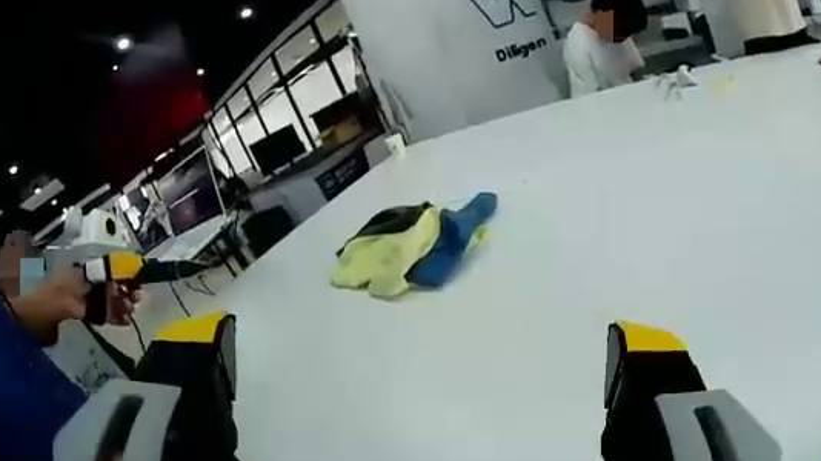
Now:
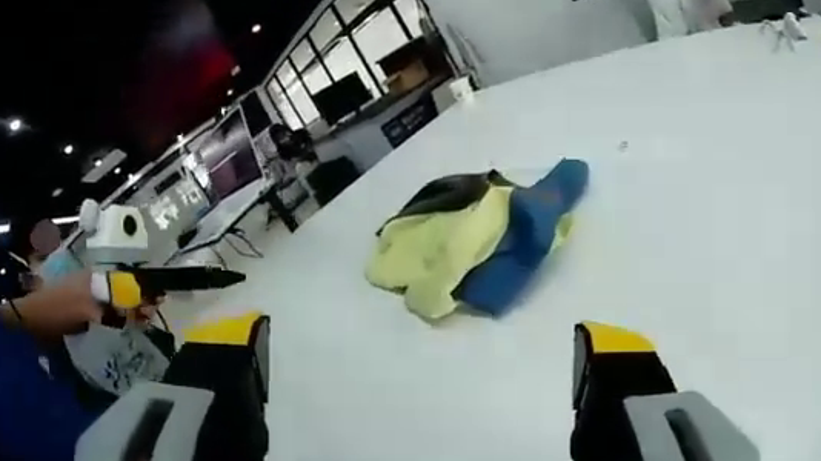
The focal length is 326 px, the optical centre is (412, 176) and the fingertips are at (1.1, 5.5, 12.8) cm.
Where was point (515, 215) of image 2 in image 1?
[445, 224]
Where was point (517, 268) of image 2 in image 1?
[448, 257]
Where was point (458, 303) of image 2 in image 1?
[409, 284]
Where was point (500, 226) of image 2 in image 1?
[434, 232]
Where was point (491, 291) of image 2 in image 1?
[432, 272]
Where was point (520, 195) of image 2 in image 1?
[448, 213]
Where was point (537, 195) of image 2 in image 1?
[460, 214]
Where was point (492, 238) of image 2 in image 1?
[430, 240]
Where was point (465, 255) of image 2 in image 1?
[413, 250]
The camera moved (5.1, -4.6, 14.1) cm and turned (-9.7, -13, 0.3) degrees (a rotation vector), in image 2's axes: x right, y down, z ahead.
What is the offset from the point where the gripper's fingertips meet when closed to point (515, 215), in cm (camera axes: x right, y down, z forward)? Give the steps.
Same point in image 1: (445, 224)
Lens distortion: small
With the camera's turn undone = (445, 224) rotated by (9.7, 13, -0.3) degrees = (522, 169)
Disparity in y = 169 - 215 = -46 px
Pixels from centre = 169 - 176 = -7 px
Depth = (focal length · move down - pixels from centre · move ahead) / disparity = (326 · (-4.6) - (-7) · 14.1) / (-46) = (-1499.6 - (-98.7)) / (-46) = -1400.9 / (-46) = 30.5 cm
Right of the camera ≈ 10.0 cm
Down from the camera ≈ 3.8 cm
From the fingertips = (right, down, depth) - fingertips = (10.0, 3.8, 30.5) - (1.1, 5.5, 12.8) = (8.9, -1.7, 17.7) cm
Between the fingers? no
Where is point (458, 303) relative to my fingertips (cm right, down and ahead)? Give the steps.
Same point in image 1: (409, 284)
Lens distortion: small
With the camera's turn undone = (409, 284) rotated by (9.7, 13, -0.3) degrees = (483, 227)
Disparity in y = 227 - 303 = -76 px
Pixels from centre = 227 - 176 = 51 px
Depth = (focal length · move down - pixels from centre · move ahead) / disparity = (326 · (-4.6) - 51 · 14.1) / (-76) = (-1499.6 - 719.1) / (-76) = -2218.7 / (-76) = 29.2 cm
Right of the camera ≈ 4.4 cm
Down from the camera ≈ 12.1 cm
From the fingertips = (right, down, depth) - fingertips = (4.4, 12.1, 29.2) - (1.1, 5.5, 12.8) = (3.3, 6.6, 16.4) cm
Between the fingers? no
